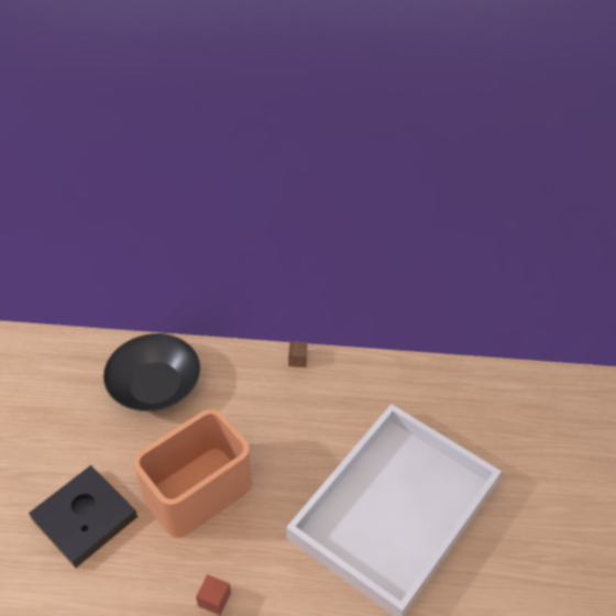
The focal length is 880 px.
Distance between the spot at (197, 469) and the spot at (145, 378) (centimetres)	14.2 centimeters
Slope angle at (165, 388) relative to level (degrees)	0°
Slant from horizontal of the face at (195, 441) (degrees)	90°
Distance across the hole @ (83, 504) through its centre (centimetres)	2.6 centimeters
